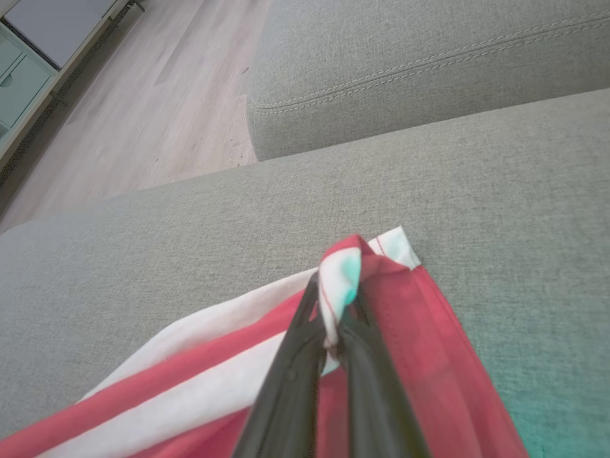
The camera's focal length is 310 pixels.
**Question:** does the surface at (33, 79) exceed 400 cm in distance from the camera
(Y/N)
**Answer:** N.

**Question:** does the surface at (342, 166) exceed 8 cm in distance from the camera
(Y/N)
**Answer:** Y.

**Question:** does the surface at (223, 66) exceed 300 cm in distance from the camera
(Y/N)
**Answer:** N.

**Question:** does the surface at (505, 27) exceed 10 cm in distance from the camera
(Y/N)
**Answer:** Y.

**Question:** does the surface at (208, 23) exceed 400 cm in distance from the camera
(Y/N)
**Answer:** N.

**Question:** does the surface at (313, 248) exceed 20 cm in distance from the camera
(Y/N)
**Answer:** N.

